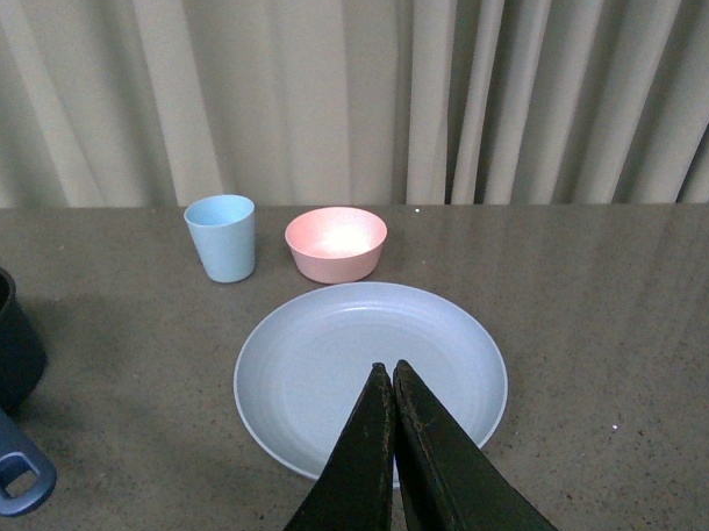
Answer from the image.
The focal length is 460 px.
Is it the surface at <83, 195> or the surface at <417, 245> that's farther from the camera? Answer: Farther: the surface at <83, 195>
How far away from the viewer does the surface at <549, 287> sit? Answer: The surface at <549, 287> sits about 51.9 cm away.
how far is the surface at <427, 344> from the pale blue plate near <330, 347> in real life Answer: Estimated: 9.0 cm.
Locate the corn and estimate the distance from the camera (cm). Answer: I don't see any corn in this image.
